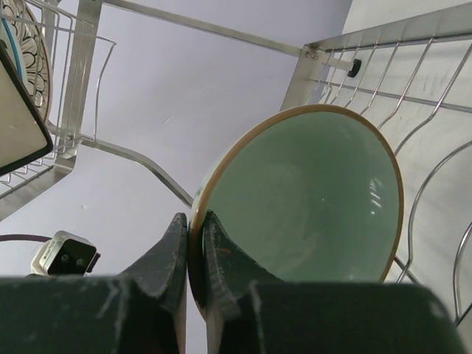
how far in front of the tool tip is the flowered plate at (8, 138), along the approach
[meters] 0.105 m or so.
If I wanted my jaws lined up with the flowered plate at (8, 138), how far would I slide sideways? [meters] That's 0.153 m left.
